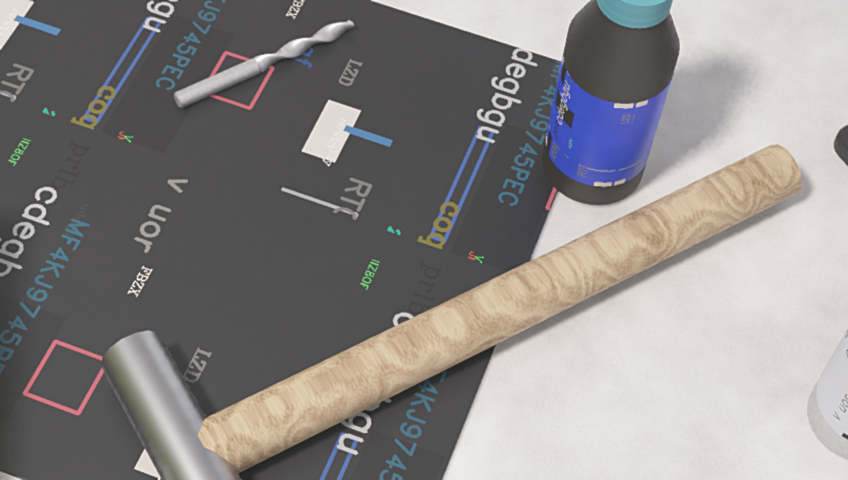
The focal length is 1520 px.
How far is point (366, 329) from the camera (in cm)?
64.6
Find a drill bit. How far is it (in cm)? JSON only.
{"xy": [256, 65], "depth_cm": 71.1}
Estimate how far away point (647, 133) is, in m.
0.652
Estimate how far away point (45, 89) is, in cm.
70.6
